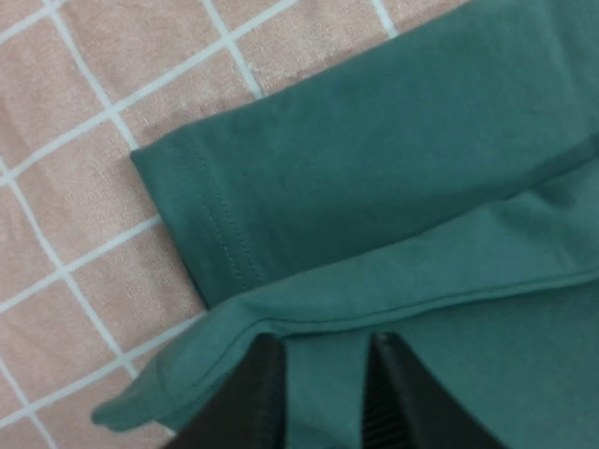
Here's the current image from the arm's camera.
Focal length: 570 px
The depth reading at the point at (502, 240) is eighteen centimetres.
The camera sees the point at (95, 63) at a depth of twenty centimetres.
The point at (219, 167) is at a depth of twenty centimetres.
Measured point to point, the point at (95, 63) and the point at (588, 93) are sixteen centimetres apart.
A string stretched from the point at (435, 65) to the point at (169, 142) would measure nine centimetres.
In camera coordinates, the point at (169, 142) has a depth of twenty centimetres.
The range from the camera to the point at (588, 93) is seventeen centimetres.
